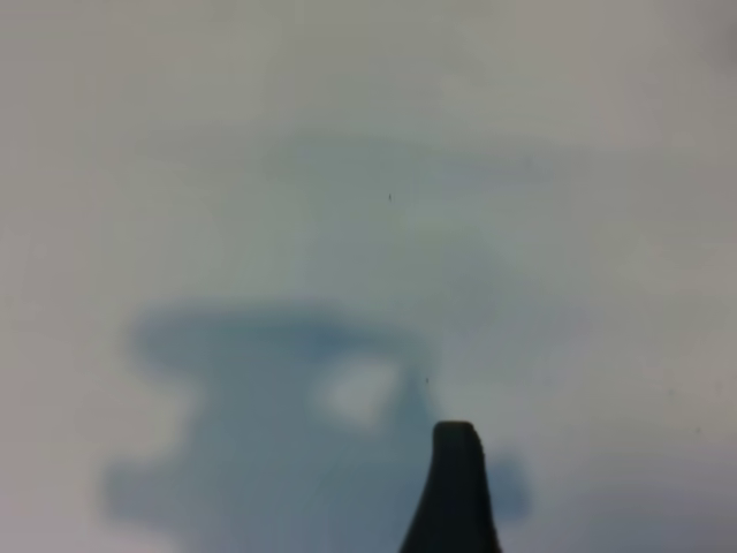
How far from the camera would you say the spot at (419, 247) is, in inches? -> about 11.5 in
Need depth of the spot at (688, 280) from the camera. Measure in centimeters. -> about 29.5 cm
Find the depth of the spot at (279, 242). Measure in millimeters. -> about 291 mm
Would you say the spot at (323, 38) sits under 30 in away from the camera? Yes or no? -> yes
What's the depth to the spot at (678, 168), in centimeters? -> about 31.8 cm
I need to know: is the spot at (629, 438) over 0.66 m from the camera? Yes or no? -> no
